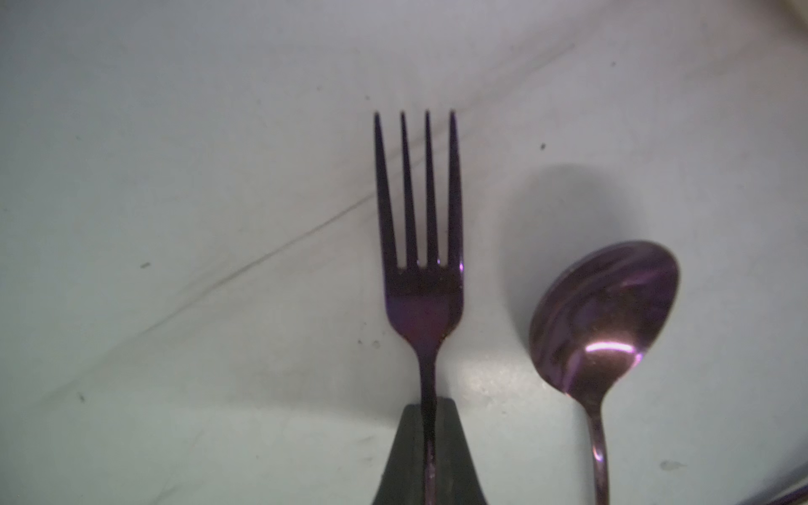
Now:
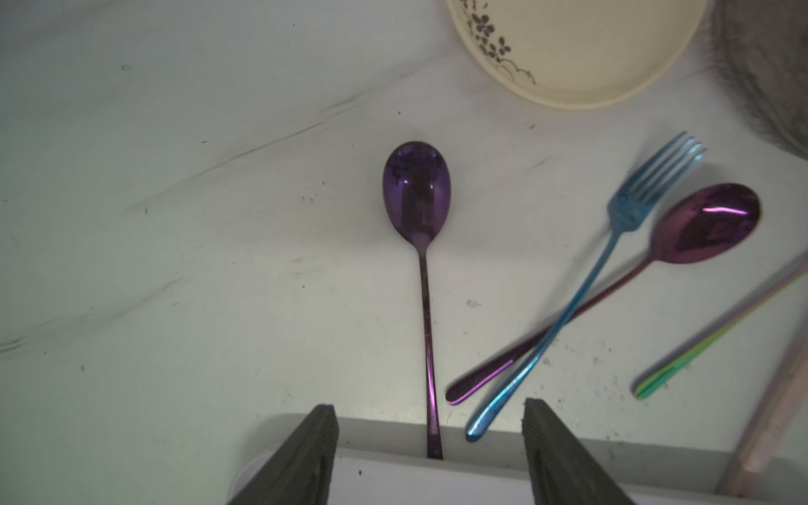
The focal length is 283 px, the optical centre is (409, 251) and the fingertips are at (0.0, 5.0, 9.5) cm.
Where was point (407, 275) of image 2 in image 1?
[564, 440]
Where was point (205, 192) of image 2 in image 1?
[178, 354]
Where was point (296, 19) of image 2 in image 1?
out of view
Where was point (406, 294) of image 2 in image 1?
[559, 465]
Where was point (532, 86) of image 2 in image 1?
out of view
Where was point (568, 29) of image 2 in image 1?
out of view
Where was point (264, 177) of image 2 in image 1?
[280, 314]
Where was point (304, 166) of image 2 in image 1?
[352, 283]
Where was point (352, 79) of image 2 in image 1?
[438, 83]
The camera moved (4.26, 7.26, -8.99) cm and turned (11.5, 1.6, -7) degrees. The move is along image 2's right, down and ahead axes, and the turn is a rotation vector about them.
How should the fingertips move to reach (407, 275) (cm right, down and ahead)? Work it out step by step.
Same point in image 1: (564, 440)
Lens distortion: small
With the camera's turn undone = (564, 440) rotated by (-11.5, -1.6, 7) degrees = (550, 554)
Disparity in y = 554 − 275 = 279 px
Pixels from centre = 554 − 251 = 303 px
Depth = (focal length × move down − pixels from centre × move ahead) / disparity = (283 × 7.26 − 303 × (-8.99)) / 279 = (2054.58 − (-2723.97)) / 279 = 4778.55 / 279 = 17.1 cm
Right of the camera = (x − centre x) × depth / focal length = (407 − 409) × 17.1 / 283 = -0.1 cm
Down from the camera = (y − centre y) × depth / focal length = (275 − 251) × 17.1 / 283 = 1.5 cm
From the fingertips = (right, down, depth) − fingertips = (-0.1, 1.5, 17.1) − (0.0, 5.0, 9.5) = (-0.1, -3.5, 7.6) cm
Would closing now pinch that exact spot? no
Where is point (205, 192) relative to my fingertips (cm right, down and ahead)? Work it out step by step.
Same point in image 1: (178, 354)
Lens distortion: small
With the camera's turn undone = (178, 354) rotated by (-11.5, -1.6, 7) degrees = (126, 393)
Disparity in y = 393 − 192 = 201 px
Pixels from centre = 393 − 251 = 142 px
Depth = (focal length × move down − pixels from centre × move ahead) / disparity = (283 × 7.26 − 142 × (-8.99)) / 201 = (2054.58 − (-1276.58)) / 201 = 3331.16 / 201 = 16.6 cm
Right of the camera ≈ -12.0 cm
Down from the camera ≈ -3.2 cm
From the fingertips = (right, down, depth) − fingertips = (-12.0, -3.2, 16.6) − (0.0, 5.0, 9.5) = (-12.0, -8.2, 7.1) cm
Would closing now pinch that exact spot? no
